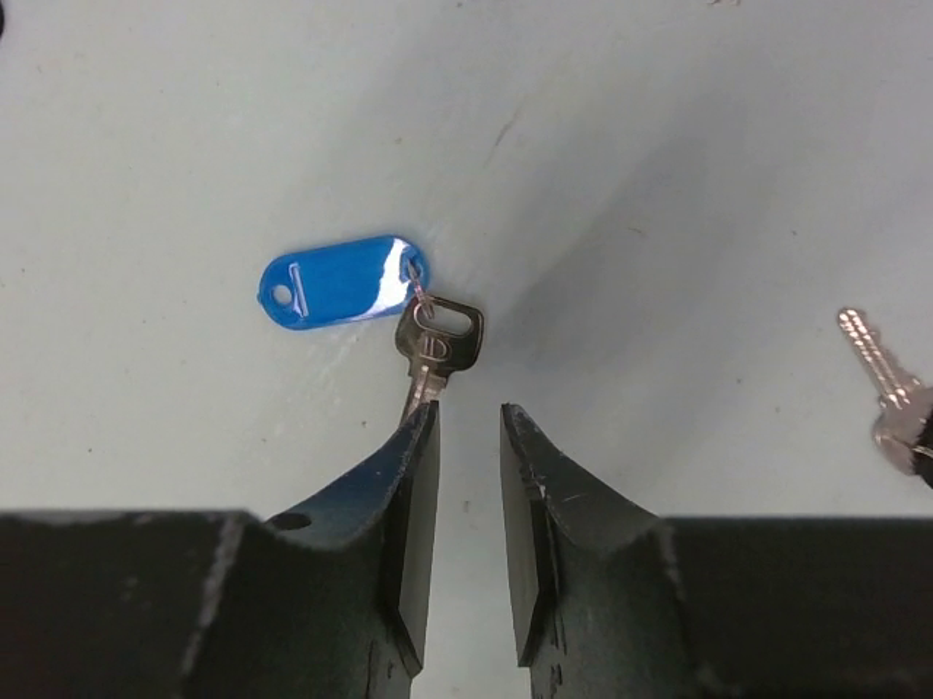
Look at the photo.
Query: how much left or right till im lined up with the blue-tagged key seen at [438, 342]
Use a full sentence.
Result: Laterally, the blue-tagged key seen at [438, 342] lies away from the gripper tips by 0.3 inches left.
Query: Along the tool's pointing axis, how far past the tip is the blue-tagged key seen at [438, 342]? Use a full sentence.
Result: Counting only the direction the gripper points, the blue-tagged key seen at [438, 342] is ahead of the jaw tips by 0.9 inches.
